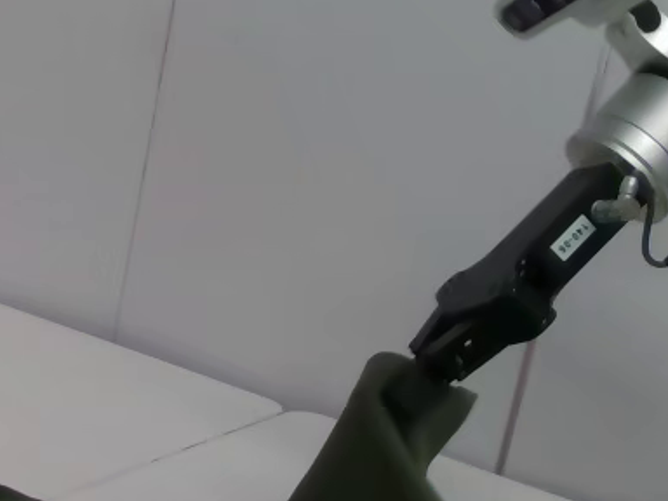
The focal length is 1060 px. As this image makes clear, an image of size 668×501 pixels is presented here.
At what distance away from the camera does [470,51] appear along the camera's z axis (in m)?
0.871

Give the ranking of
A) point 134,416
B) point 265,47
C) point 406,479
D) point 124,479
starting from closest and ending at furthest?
point 406,479, point 124,479, point 134,416, point 265,47

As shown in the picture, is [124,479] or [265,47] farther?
[265,47]

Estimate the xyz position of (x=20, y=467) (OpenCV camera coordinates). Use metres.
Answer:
(-0.198, 0.137, 0.656)

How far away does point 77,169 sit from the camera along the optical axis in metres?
1.025

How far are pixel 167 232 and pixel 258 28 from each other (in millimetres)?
206

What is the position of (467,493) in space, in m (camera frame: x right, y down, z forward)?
(0.099, 0.182, 0.803)

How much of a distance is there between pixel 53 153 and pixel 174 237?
0.524 feet

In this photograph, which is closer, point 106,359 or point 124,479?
point 124,479

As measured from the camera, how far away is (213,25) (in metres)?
0.958

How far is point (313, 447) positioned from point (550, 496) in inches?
7.35

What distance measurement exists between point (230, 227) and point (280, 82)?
0.453 feet

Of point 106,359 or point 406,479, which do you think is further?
point 106,359

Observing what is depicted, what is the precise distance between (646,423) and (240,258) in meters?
0.369

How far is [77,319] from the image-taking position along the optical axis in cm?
103.7

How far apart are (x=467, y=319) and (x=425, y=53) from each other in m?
0.397

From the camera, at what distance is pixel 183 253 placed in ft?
3.232

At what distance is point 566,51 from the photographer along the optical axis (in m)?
0.843

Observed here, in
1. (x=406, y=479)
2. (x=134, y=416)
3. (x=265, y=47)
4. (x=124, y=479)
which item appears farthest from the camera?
(x=265, y=47)

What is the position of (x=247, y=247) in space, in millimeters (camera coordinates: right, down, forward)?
(-78, -2, 958)

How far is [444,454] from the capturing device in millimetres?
883

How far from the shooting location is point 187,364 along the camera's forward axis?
98.9cm

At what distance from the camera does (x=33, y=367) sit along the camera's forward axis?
34.34 inches
